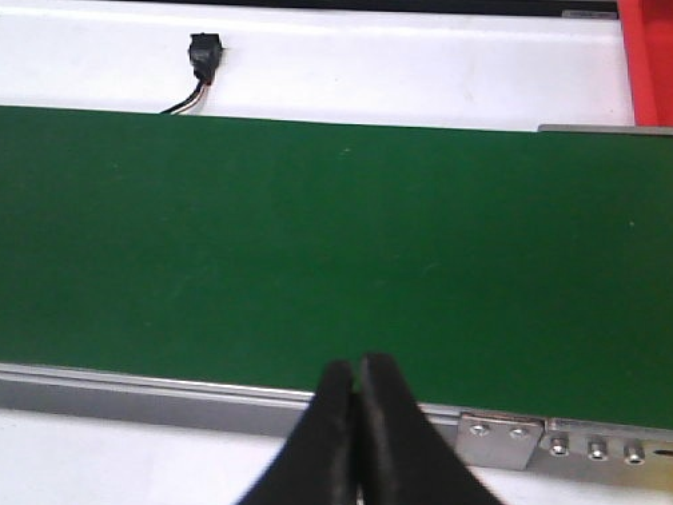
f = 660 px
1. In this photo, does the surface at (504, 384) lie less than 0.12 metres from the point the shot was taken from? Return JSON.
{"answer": false}
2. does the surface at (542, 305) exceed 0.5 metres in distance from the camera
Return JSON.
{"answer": false}
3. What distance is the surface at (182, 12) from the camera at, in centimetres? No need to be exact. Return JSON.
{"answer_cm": 52}
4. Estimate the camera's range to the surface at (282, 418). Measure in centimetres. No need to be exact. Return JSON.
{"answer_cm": 30}
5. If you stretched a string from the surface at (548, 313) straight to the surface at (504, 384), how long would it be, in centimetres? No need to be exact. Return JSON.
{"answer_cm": 4}
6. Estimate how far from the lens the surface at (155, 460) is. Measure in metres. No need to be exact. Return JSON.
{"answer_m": 0.34}
